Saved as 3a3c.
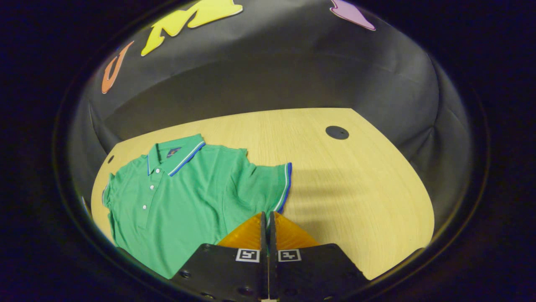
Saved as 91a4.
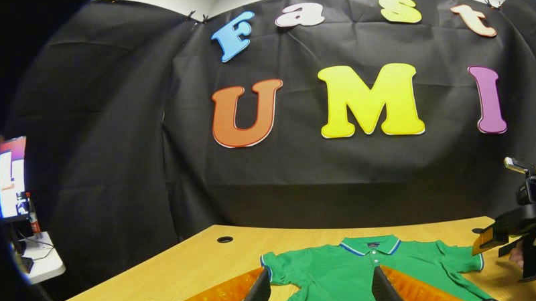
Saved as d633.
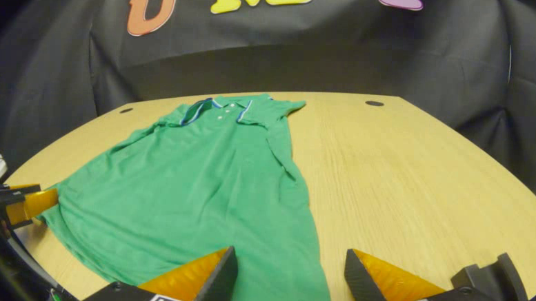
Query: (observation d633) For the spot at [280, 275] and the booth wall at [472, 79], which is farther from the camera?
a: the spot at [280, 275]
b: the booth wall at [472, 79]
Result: b
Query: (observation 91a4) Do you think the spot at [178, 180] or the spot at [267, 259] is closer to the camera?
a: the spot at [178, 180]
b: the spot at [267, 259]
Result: b
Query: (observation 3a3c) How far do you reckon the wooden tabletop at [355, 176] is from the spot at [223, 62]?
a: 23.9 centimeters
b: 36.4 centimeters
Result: b
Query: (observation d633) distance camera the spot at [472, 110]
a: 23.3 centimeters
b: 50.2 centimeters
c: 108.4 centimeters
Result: b
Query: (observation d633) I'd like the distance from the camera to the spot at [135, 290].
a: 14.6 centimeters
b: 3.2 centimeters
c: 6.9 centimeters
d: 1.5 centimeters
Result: c
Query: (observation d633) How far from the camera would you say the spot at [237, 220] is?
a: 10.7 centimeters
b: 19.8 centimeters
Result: b
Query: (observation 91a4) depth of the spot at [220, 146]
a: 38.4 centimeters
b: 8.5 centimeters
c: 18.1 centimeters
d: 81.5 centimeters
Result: d
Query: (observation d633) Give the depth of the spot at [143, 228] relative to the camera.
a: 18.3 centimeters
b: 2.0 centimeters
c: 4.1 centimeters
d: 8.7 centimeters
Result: a
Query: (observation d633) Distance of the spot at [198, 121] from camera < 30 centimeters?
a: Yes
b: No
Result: b
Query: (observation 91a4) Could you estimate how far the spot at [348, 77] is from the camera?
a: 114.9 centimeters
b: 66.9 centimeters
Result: b
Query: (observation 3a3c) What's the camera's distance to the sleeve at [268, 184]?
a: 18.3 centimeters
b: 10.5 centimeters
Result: a
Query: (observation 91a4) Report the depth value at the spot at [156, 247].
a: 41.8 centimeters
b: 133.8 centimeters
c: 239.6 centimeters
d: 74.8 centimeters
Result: d
